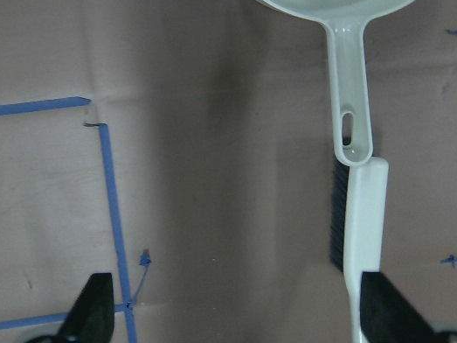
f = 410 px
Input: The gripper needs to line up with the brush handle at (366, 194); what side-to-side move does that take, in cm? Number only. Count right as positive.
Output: +13.3
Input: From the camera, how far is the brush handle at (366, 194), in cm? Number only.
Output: 37.7
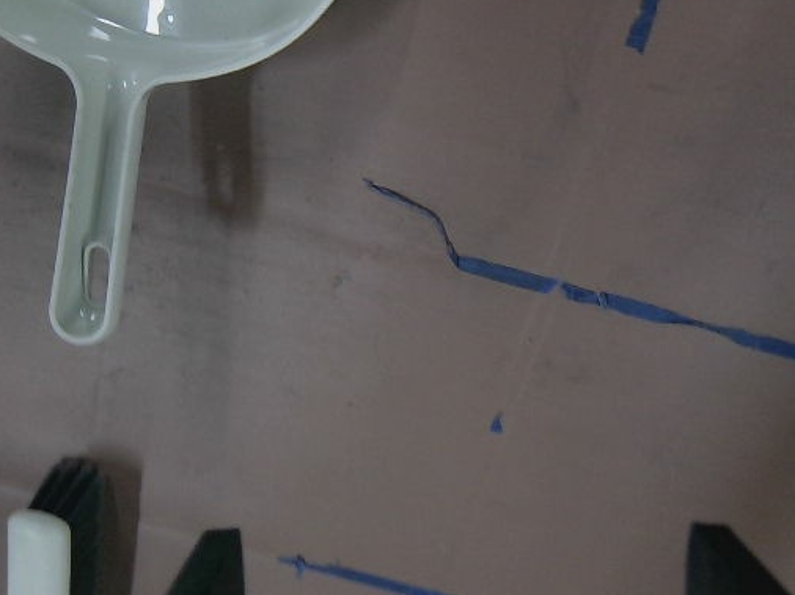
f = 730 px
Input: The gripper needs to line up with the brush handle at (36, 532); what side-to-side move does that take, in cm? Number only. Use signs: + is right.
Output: -23.7
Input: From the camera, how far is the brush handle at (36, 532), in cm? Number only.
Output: 44.1
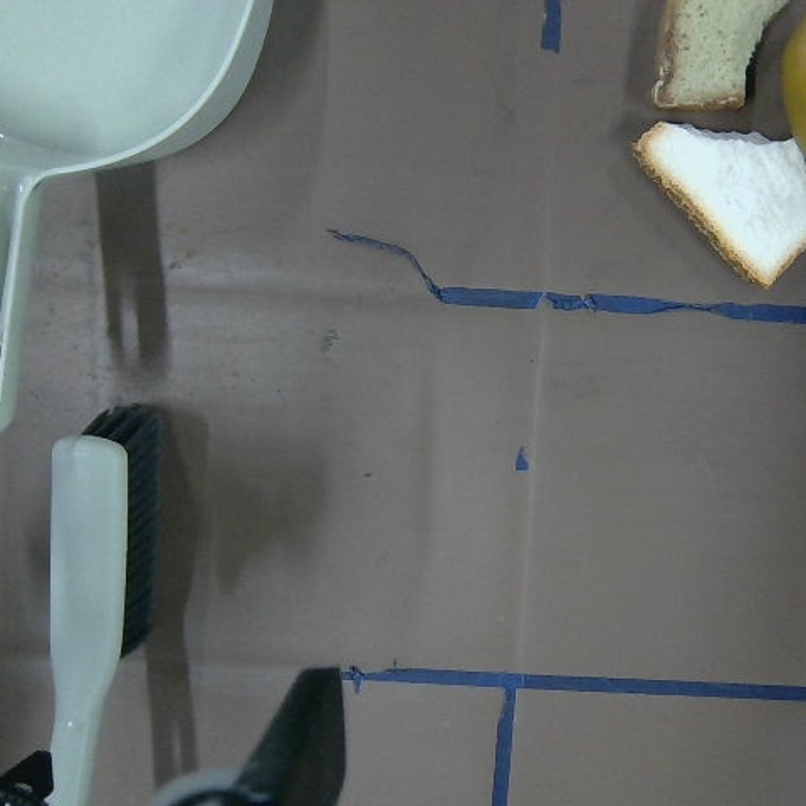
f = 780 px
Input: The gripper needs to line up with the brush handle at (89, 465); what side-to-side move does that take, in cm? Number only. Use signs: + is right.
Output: -23.7
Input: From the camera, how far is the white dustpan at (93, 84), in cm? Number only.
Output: 42.4
